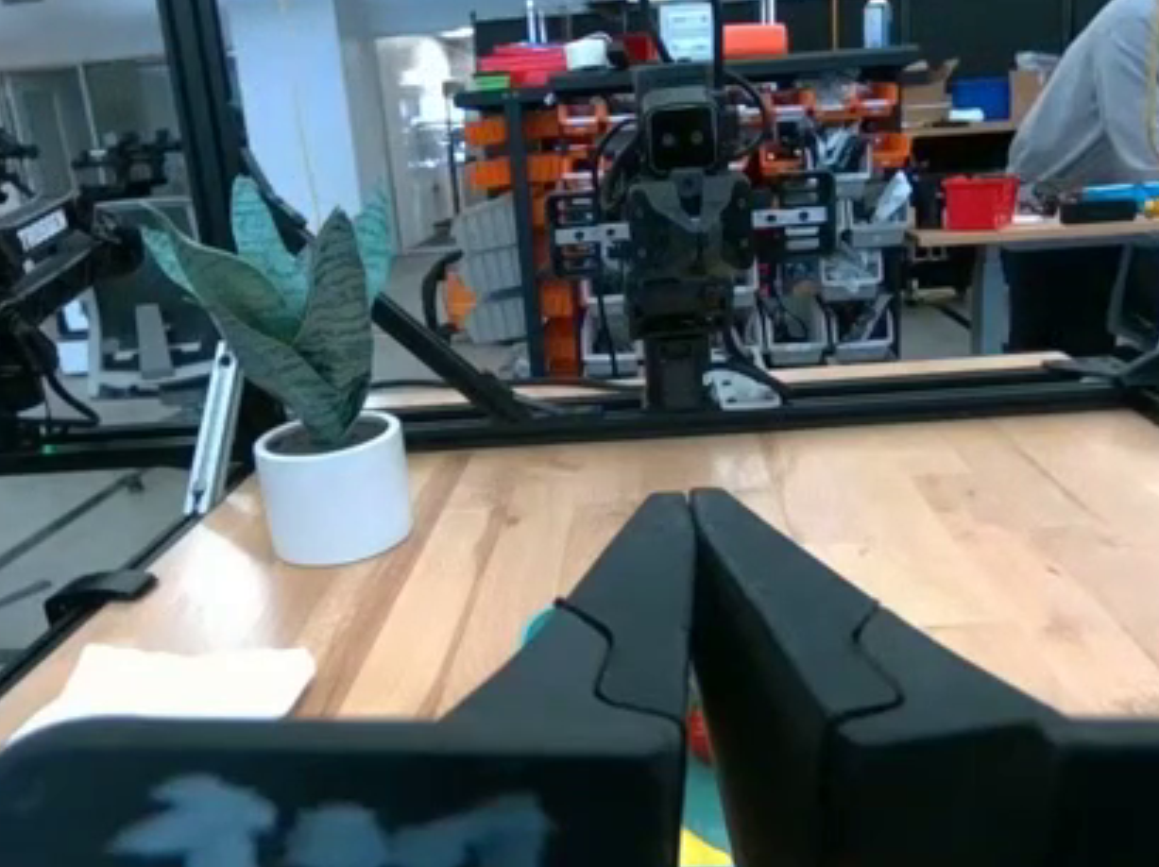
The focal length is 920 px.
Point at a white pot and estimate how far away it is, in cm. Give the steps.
Pixel: (335, 491)
Opposite edges: (264, 501), (407, 480)
Size in pixels = sqrt((407 - 264)**2 + (501 - 480)**2) = 145 px
True size ~ 8.9 cm
Distance = focal length * true size / size in pixels = 920 * 8.9 / 145 = 56.5 cm
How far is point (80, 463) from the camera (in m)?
0.802
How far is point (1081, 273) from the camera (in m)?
2.648
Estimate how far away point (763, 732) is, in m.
0.073
